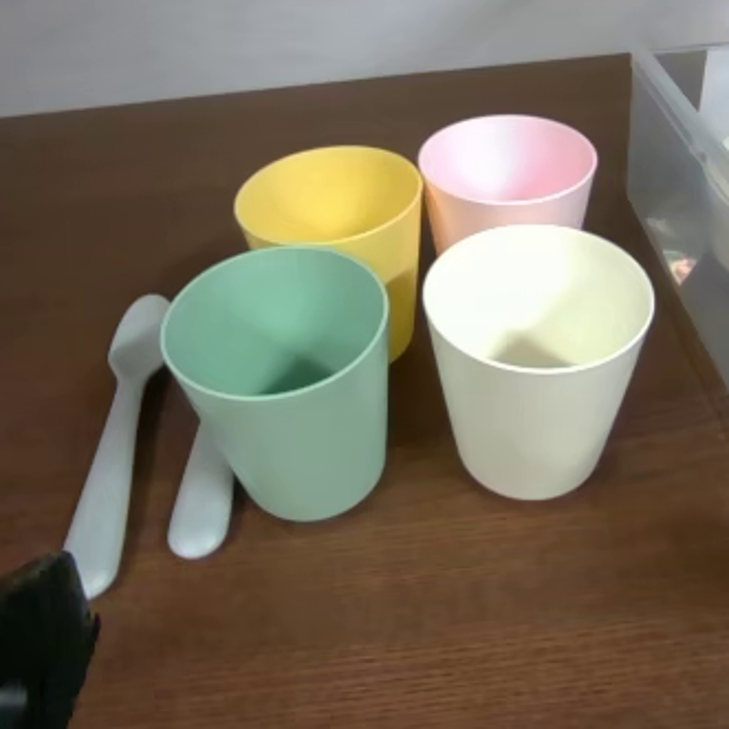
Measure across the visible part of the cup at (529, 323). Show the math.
Physical size ≈ 9.9 cm
Edges: (473, 477), (565, 227)
Size in the image = √((565 − 473)² + (477 − 227)²) = 266 px
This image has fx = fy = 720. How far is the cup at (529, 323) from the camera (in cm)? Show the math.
Distance = focal length × physical size / size in the image = 720 × 9.9 / 266 = 26.8 cm
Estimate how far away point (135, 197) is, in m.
0.469
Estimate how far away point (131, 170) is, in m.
0.496
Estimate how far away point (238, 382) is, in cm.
27.7
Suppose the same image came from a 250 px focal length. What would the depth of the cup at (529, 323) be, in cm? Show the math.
Distance = focal length × physical size / size in the image = 250 × 9.9 / 266 = 9.3 cm
